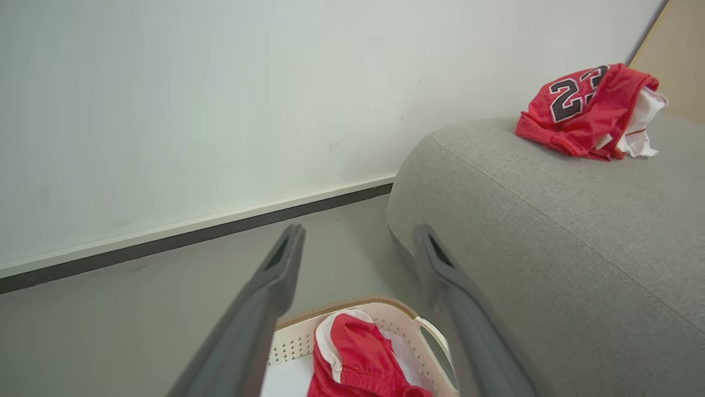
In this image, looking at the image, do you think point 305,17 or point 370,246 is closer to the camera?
point 305,17

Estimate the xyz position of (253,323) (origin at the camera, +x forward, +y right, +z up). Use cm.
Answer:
(6.6, -2.4, -2.8)

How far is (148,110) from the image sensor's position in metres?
0.447

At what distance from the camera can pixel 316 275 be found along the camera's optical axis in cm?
62.0

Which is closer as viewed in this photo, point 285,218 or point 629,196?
point 629,196

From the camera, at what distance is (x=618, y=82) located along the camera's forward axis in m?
0.365

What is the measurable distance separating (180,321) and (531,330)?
0.593 metres

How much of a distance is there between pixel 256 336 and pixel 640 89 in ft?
1.768

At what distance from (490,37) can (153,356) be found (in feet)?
3.439

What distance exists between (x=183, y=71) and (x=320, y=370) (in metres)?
0.529

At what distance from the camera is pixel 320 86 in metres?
0.568

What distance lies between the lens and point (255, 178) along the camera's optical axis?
0.628m

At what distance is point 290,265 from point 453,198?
0.397 meters

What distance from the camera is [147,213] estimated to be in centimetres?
55.3

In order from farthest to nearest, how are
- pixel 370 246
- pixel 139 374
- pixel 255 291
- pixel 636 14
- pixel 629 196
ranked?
pixel 636 14 > pixel 370 246 > pixel 139 374 > pixel 629 196 > pixel 255 291

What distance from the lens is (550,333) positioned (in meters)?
0.330

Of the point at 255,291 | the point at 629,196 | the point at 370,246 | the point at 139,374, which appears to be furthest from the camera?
the point at 370,246

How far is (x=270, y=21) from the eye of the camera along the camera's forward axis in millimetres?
455

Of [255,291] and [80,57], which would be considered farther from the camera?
[80,57]

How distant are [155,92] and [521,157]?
0.605 meters

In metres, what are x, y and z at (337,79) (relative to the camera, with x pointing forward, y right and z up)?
(0.577, -0.030, 0.282)

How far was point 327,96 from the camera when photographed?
23.21 inches

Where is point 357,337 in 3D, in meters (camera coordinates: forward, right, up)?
(0.357, 0.009, -0.172)
